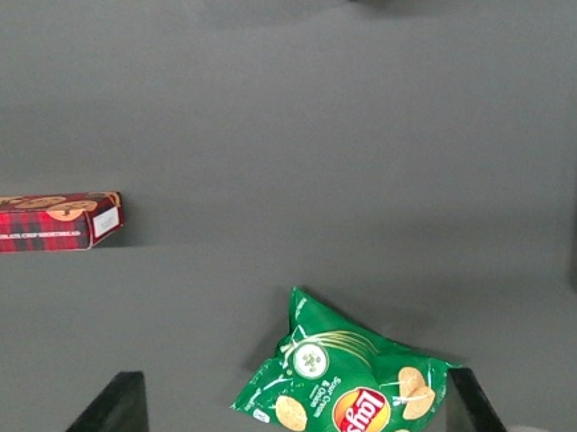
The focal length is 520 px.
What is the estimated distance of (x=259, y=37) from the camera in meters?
0.522

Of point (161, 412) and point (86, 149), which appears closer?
point (86, 149)

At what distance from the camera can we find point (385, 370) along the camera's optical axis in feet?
1.846

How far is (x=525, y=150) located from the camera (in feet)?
1.727

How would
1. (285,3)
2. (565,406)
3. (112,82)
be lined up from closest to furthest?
(285,3) < (112,82) < (565,406)

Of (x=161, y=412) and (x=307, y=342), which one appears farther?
(x=161, y=412)

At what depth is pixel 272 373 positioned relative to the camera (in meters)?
0.585

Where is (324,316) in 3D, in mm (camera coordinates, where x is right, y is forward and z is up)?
(41, 572, -111)

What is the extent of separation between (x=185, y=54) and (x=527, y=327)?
0.485 m

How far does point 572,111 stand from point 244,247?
1.246ft

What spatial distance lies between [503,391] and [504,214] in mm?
221

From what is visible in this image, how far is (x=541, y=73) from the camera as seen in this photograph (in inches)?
19.90

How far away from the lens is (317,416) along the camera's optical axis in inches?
22.38

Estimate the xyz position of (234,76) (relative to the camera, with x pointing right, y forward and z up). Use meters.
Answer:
(-0.055, 0.534, 0.145)

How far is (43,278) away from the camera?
614 millimetres

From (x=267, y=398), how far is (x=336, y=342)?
0.343ft

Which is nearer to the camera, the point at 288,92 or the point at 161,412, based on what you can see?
the point at 288,92

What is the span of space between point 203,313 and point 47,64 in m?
0.315

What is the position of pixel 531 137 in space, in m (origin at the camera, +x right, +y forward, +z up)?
(0.257, 0.523, 0.083)

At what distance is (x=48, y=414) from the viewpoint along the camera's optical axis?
2.166 ft

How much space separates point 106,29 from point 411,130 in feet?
1.080

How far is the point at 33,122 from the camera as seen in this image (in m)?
0.566

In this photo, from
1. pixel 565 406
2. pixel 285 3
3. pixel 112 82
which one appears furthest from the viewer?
pixel 565 406
